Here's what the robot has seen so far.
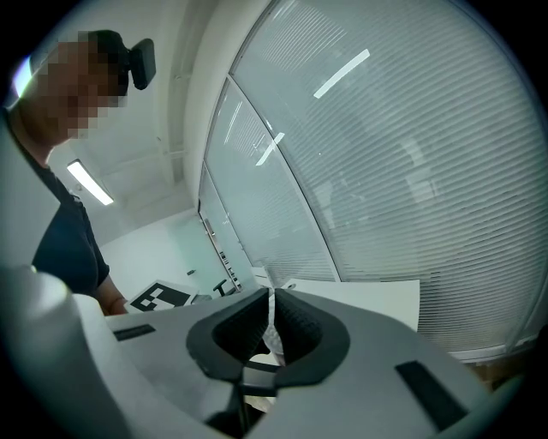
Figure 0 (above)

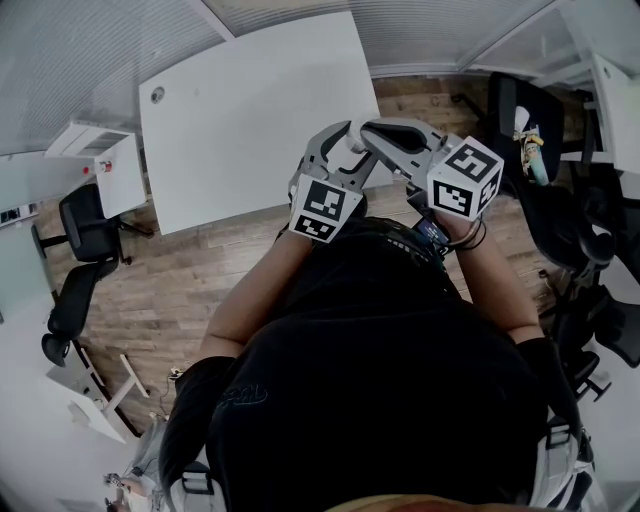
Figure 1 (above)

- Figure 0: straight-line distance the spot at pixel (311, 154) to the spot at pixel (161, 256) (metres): 3.48
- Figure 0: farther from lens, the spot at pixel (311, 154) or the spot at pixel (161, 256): spot at pixel (161, 256)
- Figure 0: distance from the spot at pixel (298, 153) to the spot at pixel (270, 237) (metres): 0.60
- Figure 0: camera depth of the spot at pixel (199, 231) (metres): 2.74
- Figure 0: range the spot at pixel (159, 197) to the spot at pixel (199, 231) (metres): 1.35
